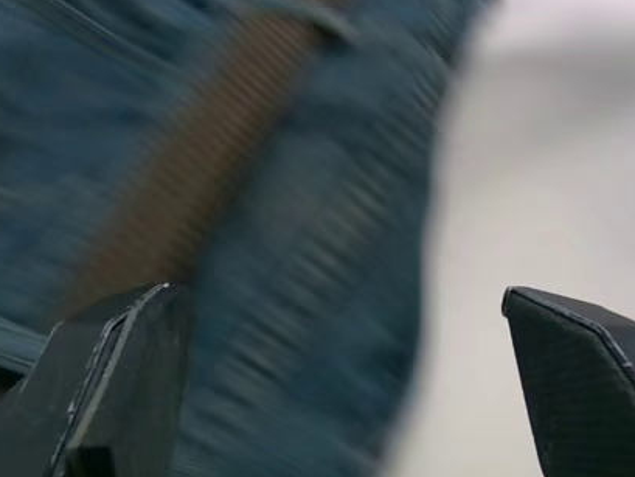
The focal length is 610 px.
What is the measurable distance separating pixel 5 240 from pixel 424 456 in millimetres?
125

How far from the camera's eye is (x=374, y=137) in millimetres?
212

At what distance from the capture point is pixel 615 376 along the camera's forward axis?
0.067 m

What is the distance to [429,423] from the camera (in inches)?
5.96

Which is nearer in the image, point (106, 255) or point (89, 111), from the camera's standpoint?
point (106, 255)

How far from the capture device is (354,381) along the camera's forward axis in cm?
16.0

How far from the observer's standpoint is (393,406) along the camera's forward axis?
156mm

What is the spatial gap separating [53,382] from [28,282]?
3.95 inches

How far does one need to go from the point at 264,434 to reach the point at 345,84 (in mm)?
132

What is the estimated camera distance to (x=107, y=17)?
227 mm

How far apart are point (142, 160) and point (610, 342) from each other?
14.0 centimetres

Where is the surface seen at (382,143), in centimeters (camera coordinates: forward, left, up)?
(21.1, -2.2, 3.2)

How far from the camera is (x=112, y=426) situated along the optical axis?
0.192 ft

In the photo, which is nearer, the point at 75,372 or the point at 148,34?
the point at 75,372

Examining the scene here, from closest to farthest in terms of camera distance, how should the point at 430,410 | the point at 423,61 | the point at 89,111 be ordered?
the point at 430,410 < the point at 89,111 < the point at 423,61

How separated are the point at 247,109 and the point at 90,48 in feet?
0.203

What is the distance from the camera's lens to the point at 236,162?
0.651 feet

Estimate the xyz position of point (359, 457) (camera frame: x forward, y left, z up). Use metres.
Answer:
(0.145, -0.010, -0.053)

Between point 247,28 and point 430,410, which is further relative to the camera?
point 247,28

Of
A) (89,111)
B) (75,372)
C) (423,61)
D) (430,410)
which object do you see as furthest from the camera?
(423,61)

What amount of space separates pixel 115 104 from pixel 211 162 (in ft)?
0.119

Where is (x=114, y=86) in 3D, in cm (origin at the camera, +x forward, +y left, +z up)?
(20.4, 6.7, 5.0)

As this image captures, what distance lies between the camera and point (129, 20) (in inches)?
8.78
